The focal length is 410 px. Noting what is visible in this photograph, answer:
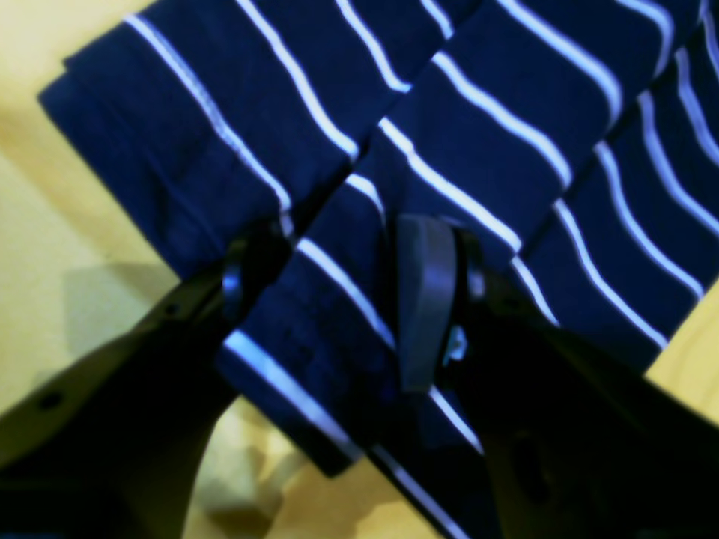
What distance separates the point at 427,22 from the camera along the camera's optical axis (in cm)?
13.3

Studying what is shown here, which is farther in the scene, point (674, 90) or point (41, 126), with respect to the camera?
point (674, 90)

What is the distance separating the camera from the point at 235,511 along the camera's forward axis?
0.120 metres

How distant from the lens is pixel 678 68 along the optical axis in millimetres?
173

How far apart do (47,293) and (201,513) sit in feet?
0.247

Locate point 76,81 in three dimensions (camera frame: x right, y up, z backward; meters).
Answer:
(-0.071, 0.047, -0.099)

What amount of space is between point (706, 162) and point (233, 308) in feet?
0.678

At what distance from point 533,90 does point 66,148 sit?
0.144 metres

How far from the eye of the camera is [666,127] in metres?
0.172

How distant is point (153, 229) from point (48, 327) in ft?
0.117

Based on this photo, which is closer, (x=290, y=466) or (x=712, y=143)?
(x=290, y=466)

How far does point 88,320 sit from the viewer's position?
103mm

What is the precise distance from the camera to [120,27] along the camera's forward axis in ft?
0.334

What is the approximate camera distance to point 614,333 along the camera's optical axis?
164 millimetres

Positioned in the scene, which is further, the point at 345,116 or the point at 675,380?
the point at 675,380

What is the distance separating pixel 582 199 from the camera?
160 millimetres

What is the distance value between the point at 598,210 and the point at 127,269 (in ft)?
0.543

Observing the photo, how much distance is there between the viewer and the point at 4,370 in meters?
0.098

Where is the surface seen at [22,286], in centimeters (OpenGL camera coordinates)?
(-8.4, -0.4, -9.8)

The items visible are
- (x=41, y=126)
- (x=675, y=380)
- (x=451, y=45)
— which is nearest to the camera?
(x=41, y=126)

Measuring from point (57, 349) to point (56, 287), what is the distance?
1.6 cm

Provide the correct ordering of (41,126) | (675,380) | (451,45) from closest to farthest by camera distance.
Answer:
(41,126), (451,45), (675,380)

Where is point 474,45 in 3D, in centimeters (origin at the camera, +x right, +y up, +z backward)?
(3.8, 7.5, -13.8)
